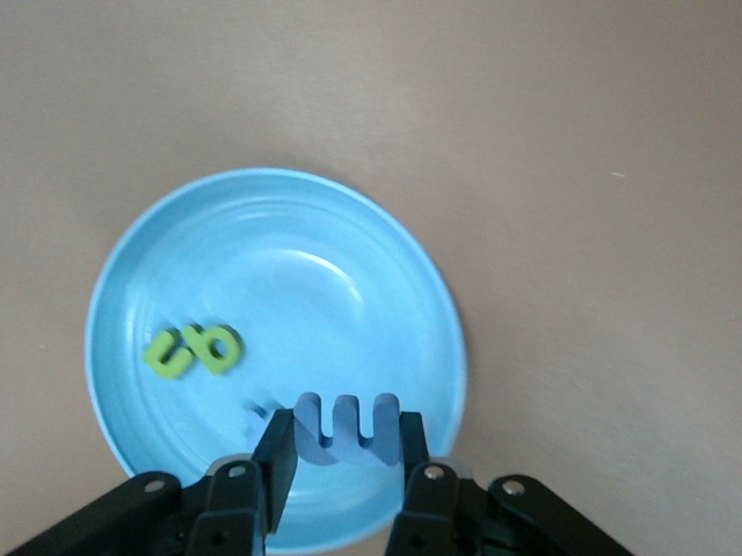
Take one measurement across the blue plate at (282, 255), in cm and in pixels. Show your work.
Real span ≈ 19.3 cm
Opposite edges: (86, 341), (451, 299)
Span in pixels = √((451 − 86)² + (341 − 299)²) = 367 px
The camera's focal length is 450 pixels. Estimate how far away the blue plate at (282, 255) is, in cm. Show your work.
Distance from the camera = focal length × real span ÷ span in pixels = 450 × 19.3 ÷ 367 = 23.7 cm
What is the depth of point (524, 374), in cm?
23.7
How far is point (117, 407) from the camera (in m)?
0.247
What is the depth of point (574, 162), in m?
0.224
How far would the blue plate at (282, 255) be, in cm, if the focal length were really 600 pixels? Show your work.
Distance from the camera = focal length × real span ÷ span in pixels = 600 × 19.3 ÷ 367 = 31.6 cm
